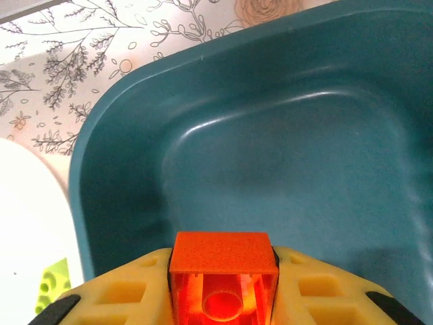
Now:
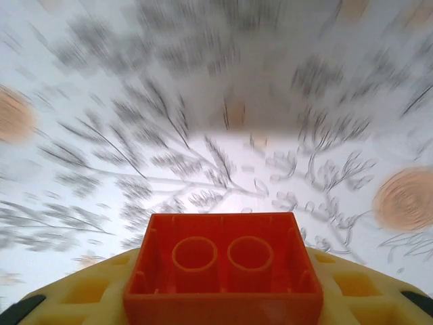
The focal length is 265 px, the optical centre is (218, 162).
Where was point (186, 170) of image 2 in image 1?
out of view
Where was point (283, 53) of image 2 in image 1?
out of view
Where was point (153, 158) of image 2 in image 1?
out of view
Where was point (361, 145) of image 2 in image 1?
out of view
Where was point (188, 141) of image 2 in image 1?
out of view
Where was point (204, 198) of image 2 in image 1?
out of view
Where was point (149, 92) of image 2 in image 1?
out of view
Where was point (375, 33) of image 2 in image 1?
out of view
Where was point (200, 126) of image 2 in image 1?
out of view
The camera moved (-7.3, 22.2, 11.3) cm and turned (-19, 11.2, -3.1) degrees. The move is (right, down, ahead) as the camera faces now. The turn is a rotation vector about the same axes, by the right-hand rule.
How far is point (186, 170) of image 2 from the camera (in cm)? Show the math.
Match in image 1: out of view, so can't triangulate
Depth ≈ 14.1 cm
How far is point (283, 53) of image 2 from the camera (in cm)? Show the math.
Match in image 1: out of view, so can't triangulate
Depth ≈ 11.9 cm
